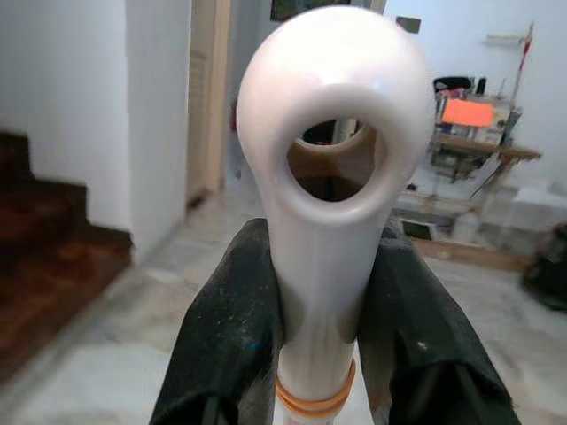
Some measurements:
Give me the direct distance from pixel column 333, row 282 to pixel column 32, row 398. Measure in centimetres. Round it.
116 cm
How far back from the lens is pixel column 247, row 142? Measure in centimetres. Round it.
6 cm
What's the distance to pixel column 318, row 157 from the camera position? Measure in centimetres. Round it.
7 cm
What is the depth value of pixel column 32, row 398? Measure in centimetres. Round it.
91 cm
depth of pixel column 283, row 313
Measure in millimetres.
76 mm
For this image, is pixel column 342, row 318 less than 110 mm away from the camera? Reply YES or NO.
YES
